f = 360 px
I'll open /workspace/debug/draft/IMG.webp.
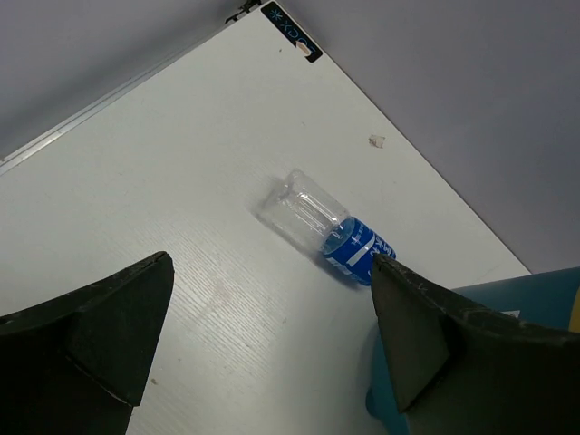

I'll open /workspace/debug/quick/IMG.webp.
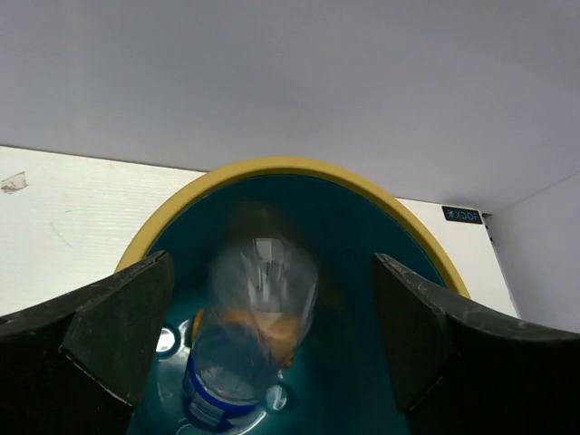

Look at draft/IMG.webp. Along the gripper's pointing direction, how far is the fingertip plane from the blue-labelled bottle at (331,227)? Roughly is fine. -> 212 mm
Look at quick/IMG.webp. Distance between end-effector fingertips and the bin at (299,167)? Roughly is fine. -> 113 mm
